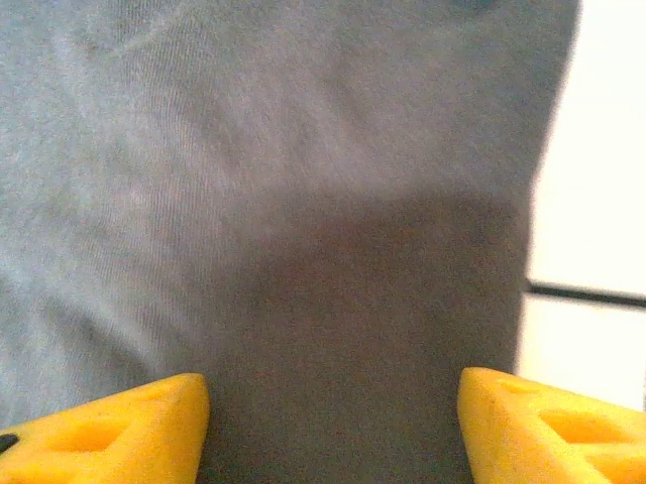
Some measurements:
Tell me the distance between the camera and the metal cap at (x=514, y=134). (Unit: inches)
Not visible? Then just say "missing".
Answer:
missing
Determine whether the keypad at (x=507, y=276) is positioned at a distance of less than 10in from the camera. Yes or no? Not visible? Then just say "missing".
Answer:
missing
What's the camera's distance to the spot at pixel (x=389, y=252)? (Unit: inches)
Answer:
approx. 4.3in
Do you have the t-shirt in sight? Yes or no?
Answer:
yes
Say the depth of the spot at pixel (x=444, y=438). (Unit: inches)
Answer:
approx. 3.9in
